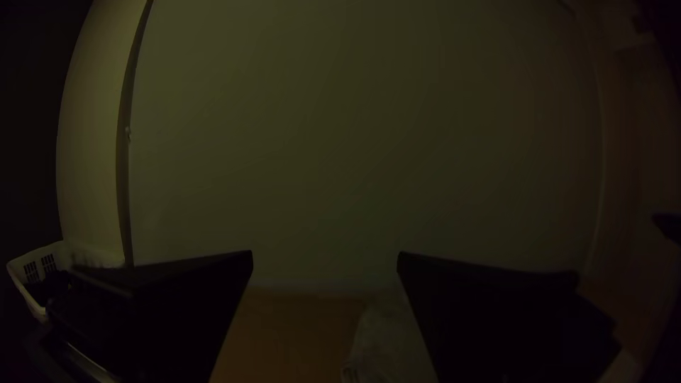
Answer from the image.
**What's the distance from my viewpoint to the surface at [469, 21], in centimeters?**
47cm.

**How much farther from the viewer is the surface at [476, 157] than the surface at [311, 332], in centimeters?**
11cm.

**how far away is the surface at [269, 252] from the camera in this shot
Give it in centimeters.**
57cm.

